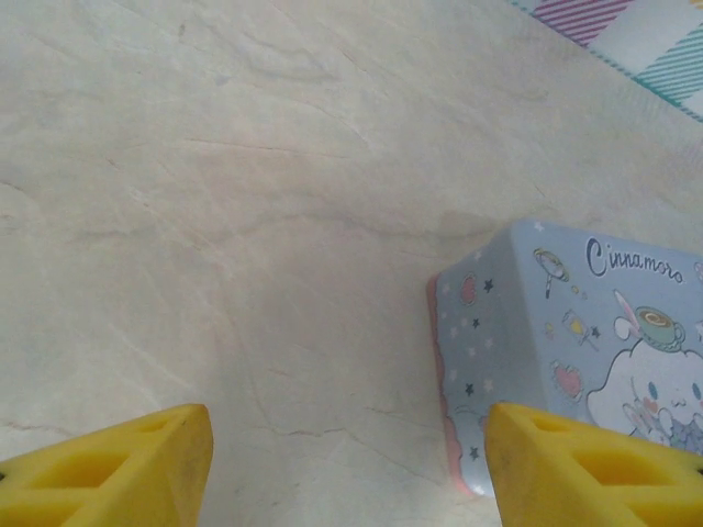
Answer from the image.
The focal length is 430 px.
Estimate the camera's range to point (484, 236).
30.4 cm.
in the picture how much farther away point (405, 79) is than point (254, 479)
15.2 cm.
From the camera's viewpoint, is point (110, 313) closer in than point (248, 101)? (yes/no)
Yes.
Range to point (336, 444)?
20.6 cm.
Estimate how far from the lens point (532, 296) is.
19.4 cm.
need distance point (405, 79) to point (336, 444)
27.1 cm.
